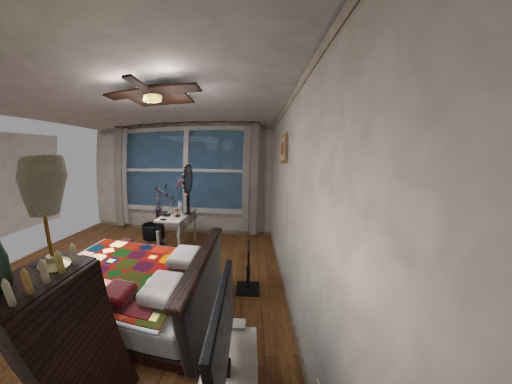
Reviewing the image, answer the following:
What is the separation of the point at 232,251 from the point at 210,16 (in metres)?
4.393

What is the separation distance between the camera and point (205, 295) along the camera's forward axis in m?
2.147

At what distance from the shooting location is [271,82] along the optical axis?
103.24 inches

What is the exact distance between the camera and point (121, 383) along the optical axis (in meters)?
1.063

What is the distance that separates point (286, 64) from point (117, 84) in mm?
2191

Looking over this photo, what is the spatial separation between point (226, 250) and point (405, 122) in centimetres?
460.7

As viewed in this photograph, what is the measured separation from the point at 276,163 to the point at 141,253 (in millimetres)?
3501

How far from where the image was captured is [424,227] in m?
0.550

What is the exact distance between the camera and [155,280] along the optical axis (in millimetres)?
1968

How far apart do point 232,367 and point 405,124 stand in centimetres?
178.2

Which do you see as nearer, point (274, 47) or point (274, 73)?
point (274, 47)

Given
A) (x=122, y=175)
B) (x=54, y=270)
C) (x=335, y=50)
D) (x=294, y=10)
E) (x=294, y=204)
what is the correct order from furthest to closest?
(x=122, y=175)
(x=294, y=204)
(x=335, y=50)
(x=294, y=10)
(x=54, y=270)

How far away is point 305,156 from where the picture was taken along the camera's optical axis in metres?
2.254

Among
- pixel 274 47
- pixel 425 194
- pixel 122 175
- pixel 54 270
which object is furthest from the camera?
pixel 122 175

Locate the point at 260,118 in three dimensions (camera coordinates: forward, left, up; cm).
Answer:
(501.6, -10.5, 172.3)

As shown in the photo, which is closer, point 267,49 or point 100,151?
point 267,49

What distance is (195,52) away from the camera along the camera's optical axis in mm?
1770

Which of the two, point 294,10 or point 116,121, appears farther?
point 116,121

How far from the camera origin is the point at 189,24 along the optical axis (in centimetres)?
128.8

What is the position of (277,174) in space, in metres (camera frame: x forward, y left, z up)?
(4.882, -0.475, 0.387)

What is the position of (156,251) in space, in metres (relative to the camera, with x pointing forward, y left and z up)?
(3.031, 1.495, -0.894)

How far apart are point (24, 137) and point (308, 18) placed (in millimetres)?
8132

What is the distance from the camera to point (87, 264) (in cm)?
107.7
